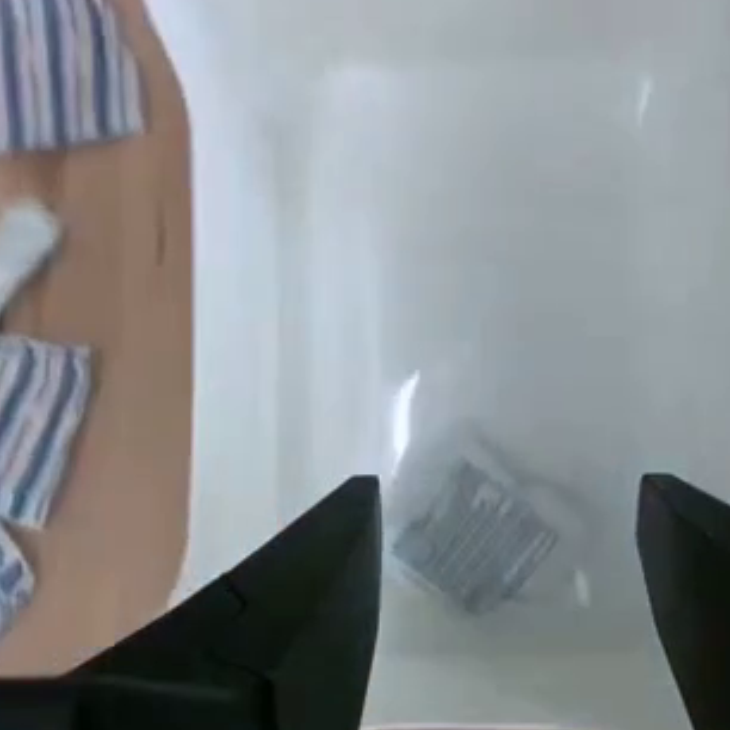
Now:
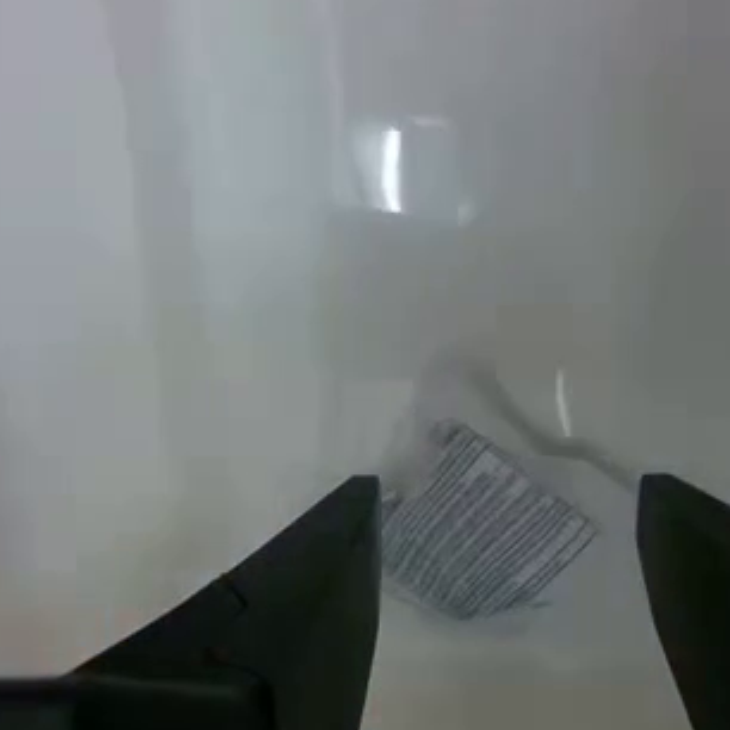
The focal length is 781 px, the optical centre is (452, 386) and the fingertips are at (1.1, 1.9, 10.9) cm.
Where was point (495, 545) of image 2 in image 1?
[492, 551]
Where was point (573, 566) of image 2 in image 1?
[541, 567]
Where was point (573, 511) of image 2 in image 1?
[541, 524]
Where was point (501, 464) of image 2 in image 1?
[493, 491]
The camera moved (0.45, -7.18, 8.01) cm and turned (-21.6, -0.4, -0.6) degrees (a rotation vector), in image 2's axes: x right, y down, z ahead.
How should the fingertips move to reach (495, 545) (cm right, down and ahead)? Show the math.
Match in image 1: (492, 551)
Lens distortion: small
With the camera's turn undone = (492, 551) rotated by (21.6, 0.4, 0.6) degrees = (497, 253)
Disparity in y = 253 - 545 = -292 px
Pixels from centre = 253 - 386 = -133 px
Depth = (focal length × move down - pixels from centre × move ahead) / disparity = (781 × (-7.18) - (-133) × 8.01) / (-292) = (-5607.58 - (-1065.33)) / (-292) = -4542.25 / (-292) = 15.6 cm
Right of the camera = (x - centre x) × depth / focal length = (495 - 452) × 15.6 / 781 = 0.9 cm
Down from the camera = (y - centre y) × depth / focal length = (545 - 386) × 15.6 / 781 = 3.2 cm
Offset = (right, down, depth) - fingertips = (0.9, 3.2, 15.6) - (1.1, 1.9, 10.9) = (-0.2, 1.3, 4.7) cm
Between the fingers? no
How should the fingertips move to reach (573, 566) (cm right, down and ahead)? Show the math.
Match in image 1: (541, 567)
Lens distortion: small
With the camera's turn undone = (541, 567) rotated by (21.6, 0.4, 0.6) degrees = (545, 270)
Disparity in y = 270 - 566 = -296 px
Pixels from centre = 270 - 386 = -116 px
Depth = (focal length × move down - pixels from centre × move ahead) / disparity = (781 × (-7.18) - (-116) × 8.01) / (-296) = (-5607.58 - (-929.16)) / (-296) = -4678.42 / (-296) = 15.8 cm
Right of the camera = (x - centre x) × depth / focal length = (573 - 452) × 15.8 / 781 = 2.4 cm
Down from the camera = (y - centre y) × depth / focal length = (566 - 386) × 15.8 / 781 = 3.6 cm
Offset = (right, down, depth) - fingertips = (2.4, 3.6, 15.8) - (1.1, 1.9, 10.9) = (1.3, 1.7, 4.9) cm
Between the fingers? no
